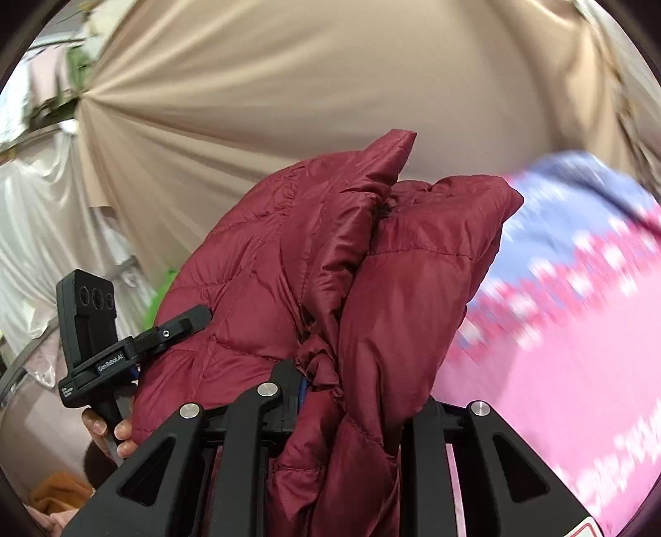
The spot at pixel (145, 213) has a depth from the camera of 27.3 in.
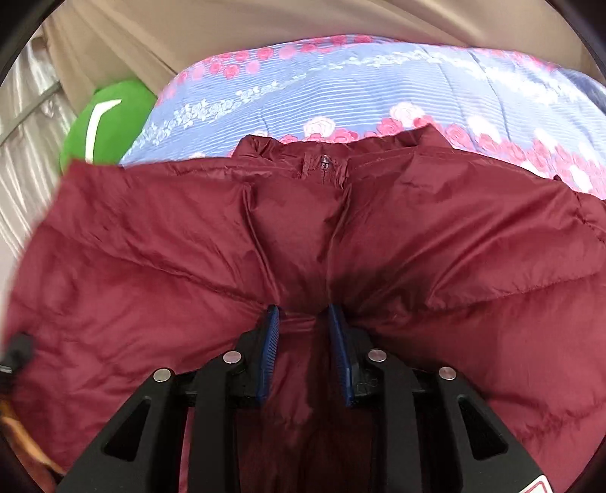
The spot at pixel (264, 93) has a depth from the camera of 13.1 in.
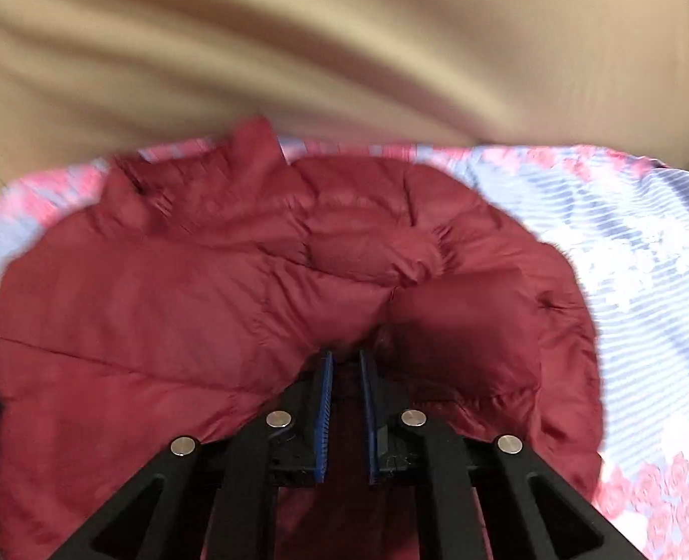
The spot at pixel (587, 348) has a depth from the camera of 4.4 in.
